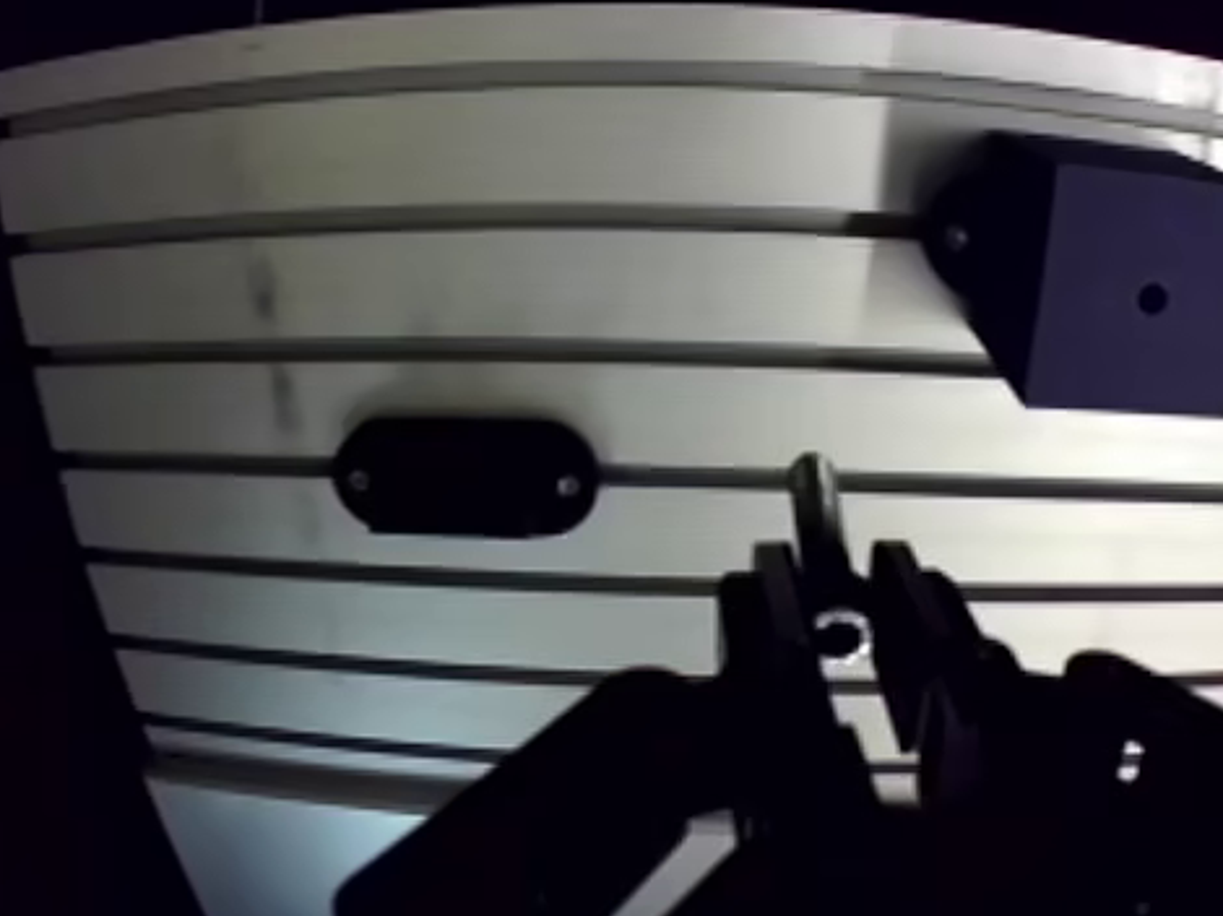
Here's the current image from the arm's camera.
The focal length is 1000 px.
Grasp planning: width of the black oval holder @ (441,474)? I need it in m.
approx. 0.044 m
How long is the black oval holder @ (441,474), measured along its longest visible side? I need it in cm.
approx. 10.4 cm
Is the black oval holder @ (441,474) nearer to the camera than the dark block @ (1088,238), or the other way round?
the dark block
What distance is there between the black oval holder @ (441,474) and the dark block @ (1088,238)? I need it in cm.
approx. 24.0 cm
